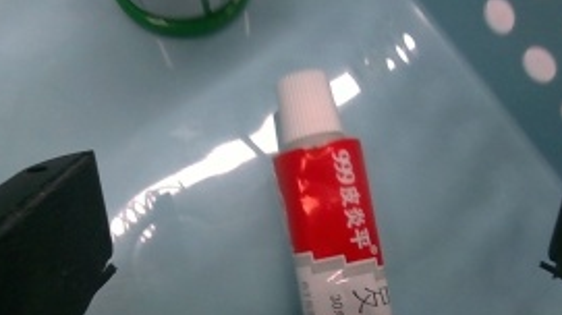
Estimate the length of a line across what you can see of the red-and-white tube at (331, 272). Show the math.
Actual span: about 2.0 cm
Endpoints: (296, 280), (381, 261)
Span in the image = sqrt((381 - 296)^2 + (280 - 261)^2) = 87 px
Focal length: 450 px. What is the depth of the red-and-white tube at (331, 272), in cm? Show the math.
Depth = focal length * actual span / span in the image = 450 * 2.0 / 87 = 10.3 cm
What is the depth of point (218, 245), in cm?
11.7
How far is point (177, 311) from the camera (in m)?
0.116
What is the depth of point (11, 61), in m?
0.120
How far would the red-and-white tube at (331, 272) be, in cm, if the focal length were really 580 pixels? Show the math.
Depth = focal length * actual span / span in the image = 580 * 2.0 / 87 = 13.3 cm
